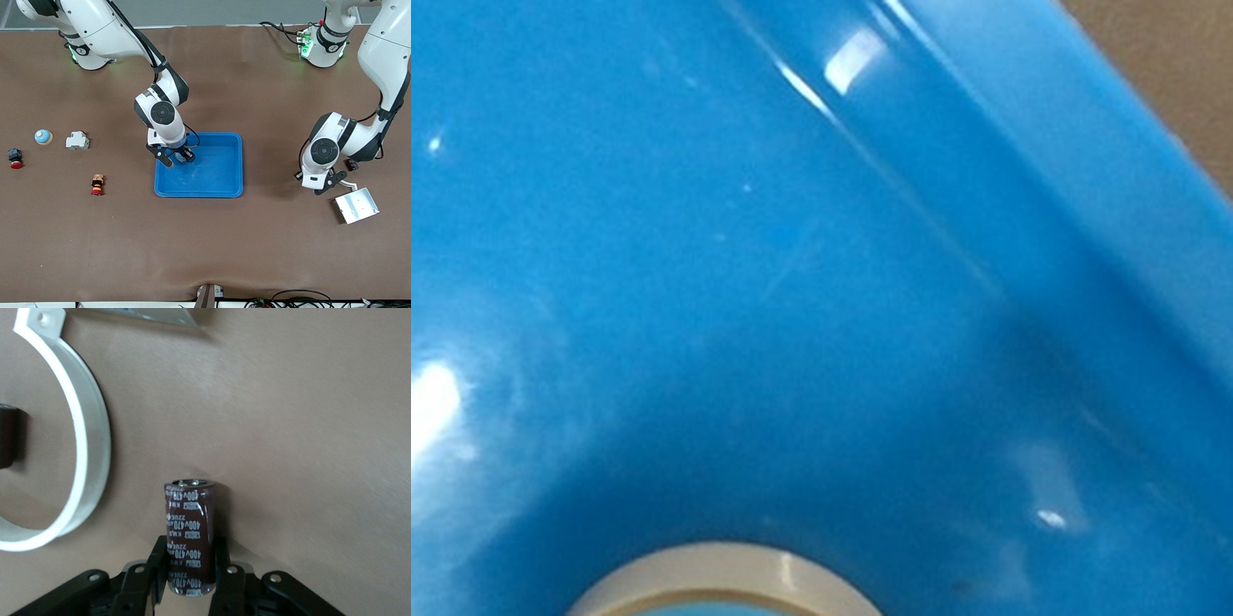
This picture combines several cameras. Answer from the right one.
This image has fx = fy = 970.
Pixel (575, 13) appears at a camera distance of 14 cm.
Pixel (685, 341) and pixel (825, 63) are 4 cm apart.
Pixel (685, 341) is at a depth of 14 cm.
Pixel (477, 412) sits 14 cm from the camera.
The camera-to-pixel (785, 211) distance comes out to 14 cm.
